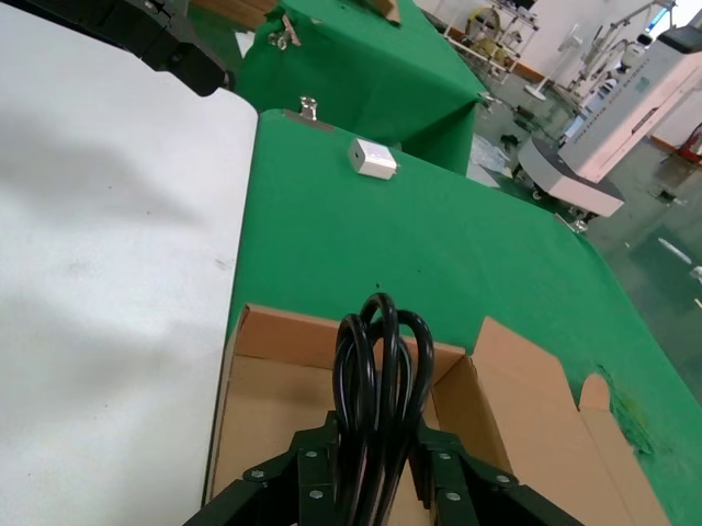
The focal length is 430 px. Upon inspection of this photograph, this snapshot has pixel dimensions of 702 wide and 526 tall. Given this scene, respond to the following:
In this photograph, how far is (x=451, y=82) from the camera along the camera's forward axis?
1101mm

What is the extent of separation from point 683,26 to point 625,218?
1.56m

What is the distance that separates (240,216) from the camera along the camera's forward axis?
412mm

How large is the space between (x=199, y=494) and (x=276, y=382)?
8.8cm

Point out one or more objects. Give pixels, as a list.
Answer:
- cable (378, 374)

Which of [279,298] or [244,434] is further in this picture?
[279,298]

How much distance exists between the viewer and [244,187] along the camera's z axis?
0.45 m

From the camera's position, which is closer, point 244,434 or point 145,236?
point 244,434

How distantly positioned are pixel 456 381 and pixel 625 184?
4.96m

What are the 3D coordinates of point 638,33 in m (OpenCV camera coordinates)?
(3.613, -2.946, 5.375)

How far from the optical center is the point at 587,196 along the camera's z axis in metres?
2.83

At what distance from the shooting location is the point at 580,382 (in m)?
0.47

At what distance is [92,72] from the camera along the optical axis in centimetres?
46.6

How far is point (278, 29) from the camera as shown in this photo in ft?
3.08

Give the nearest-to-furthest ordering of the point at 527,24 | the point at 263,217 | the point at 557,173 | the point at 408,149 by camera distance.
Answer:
the point at 263,217, the point at 408,149, the point at 557,173, the point at 527,24

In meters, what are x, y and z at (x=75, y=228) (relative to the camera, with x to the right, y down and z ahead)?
(-0.209, -0.028, 0.320)

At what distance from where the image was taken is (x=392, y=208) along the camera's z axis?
0.55 m

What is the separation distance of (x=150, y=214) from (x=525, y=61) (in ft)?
19.93
